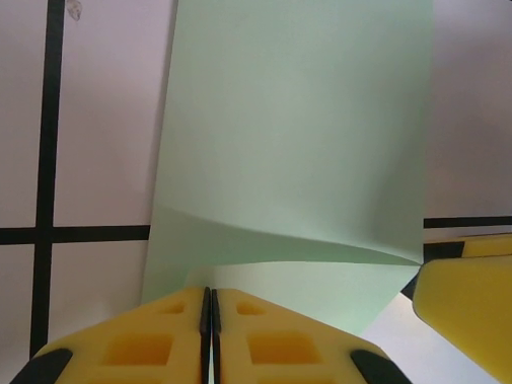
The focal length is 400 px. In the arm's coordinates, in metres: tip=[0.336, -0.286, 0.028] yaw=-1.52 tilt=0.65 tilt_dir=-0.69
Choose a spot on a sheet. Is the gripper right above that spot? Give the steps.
Sheet: at (289, 108)
Going straight down, the gripper lands at: (178, 283)
Gap right in the image: about 0.037 m
Gap up in the image: about 0.051 m
Image right, in the arm's axes = (cos(yaw), sin(yaw)) = (cos(-1.52), sin(-1.52)) = (0.051, -0.999)
Image up, in the arm's axes = (-sin(yaw), cos(yaw)) = (0.999, 0.051)
Move = gap right * image right + gap up * image up = 0.037 * (0.051, -0.999) + 0.051 * (0.999, 0.051) = (0.053, -0.034) m
Goal = tip + move = (0.336, -0.286) + (0.053, -0.034) = (0.389, -0.320) m
Length of the move = sqrt(0.053^2 + (-0.034)^2) = 0.063 m
Lined up (within 0.02 m)? 0.063 >= 0.02, so no
